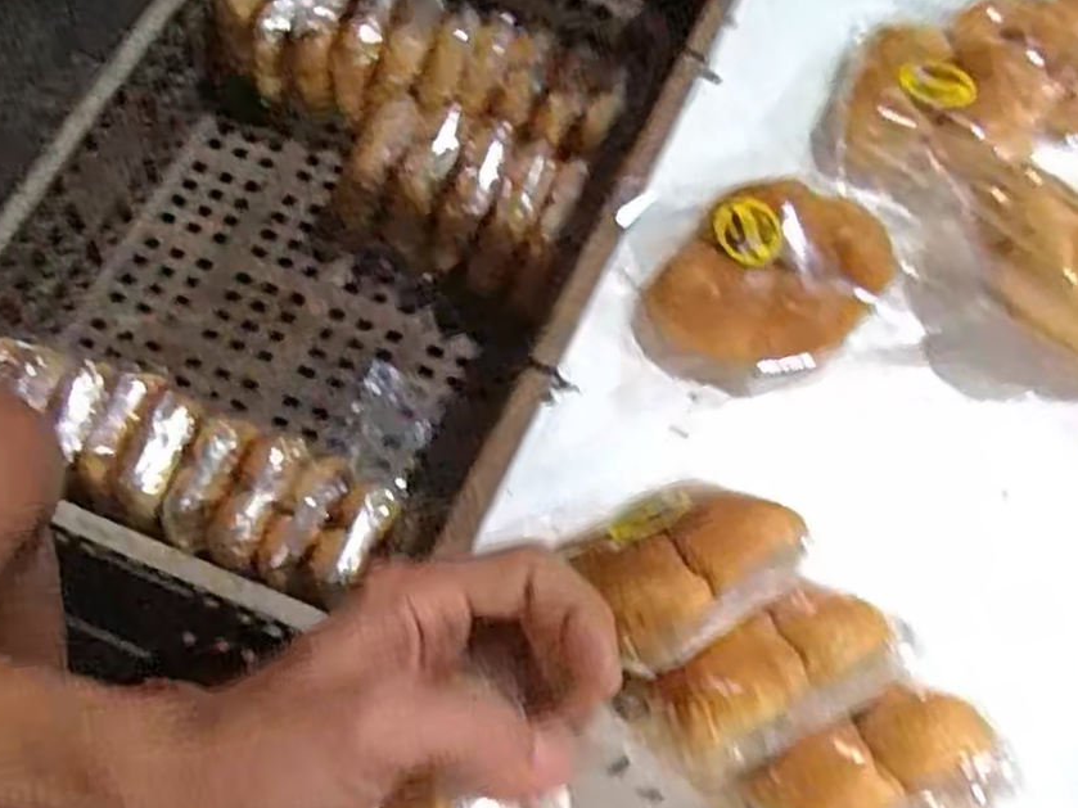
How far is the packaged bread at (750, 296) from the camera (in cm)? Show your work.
Edge pixels: (840, 195), (690, 376)
Actual span: about 12.8 cm
Span in the image = sqrt((840 - 690)^2 + (376 - 195)^2) = 235 px
Focal length: about 1000 px
Depth = focal length * actual span / span in the image = 1000 * 12.8 / 235 = 54.5 cm
